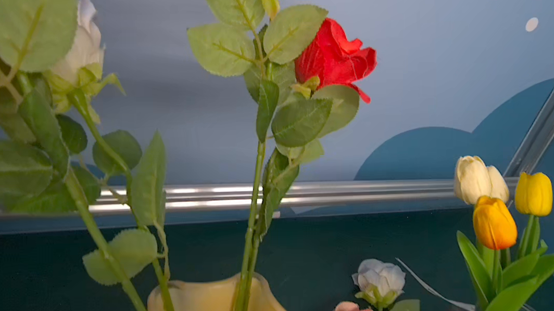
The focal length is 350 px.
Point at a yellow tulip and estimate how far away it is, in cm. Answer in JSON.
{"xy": [495, 228], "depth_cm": 29.2}
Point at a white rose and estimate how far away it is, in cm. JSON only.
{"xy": [381, 277], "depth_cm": 52.3}
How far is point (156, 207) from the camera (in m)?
0.224
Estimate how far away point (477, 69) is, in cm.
64.0
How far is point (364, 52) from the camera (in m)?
0.259
